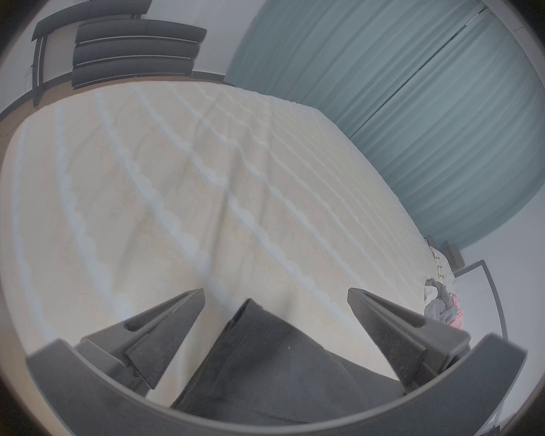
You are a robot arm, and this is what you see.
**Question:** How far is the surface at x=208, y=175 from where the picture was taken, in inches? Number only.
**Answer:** 7.3

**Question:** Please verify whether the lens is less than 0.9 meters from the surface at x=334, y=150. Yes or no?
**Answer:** yes

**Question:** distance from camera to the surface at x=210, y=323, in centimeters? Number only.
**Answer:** 11.0

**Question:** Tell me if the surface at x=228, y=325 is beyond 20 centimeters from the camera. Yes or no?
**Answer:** no

